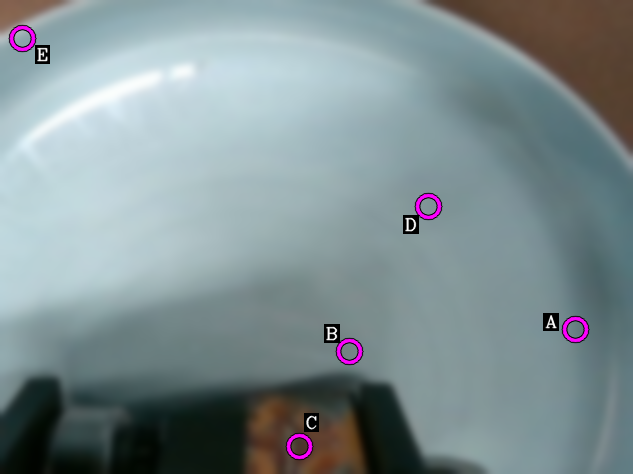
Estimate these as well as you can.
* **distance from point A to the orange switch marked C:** 6.5 cm.
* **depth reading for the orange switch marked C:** 13.5 cm.
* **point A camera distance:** 15.5 cm.
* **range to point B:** 15.5 cm.
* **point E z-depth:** 11.7 cm.
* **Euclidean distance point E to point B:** 9.3 cm.
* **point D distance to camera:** 14.5 cm.
